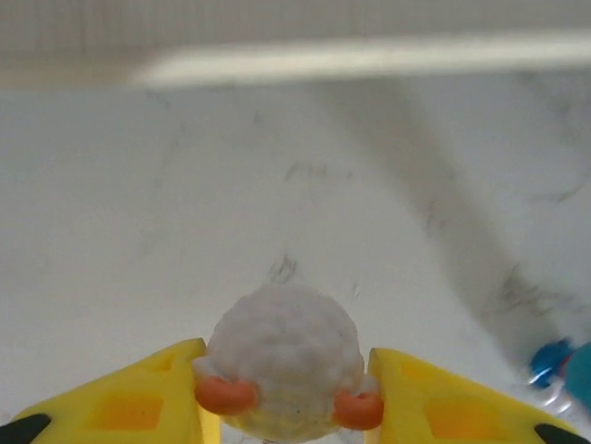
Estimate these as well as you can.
What is the position of the white toy expressed in the camera frame? Axes: x right, y down, z forward. Answer in millimeters.

[-1, 17, 81]

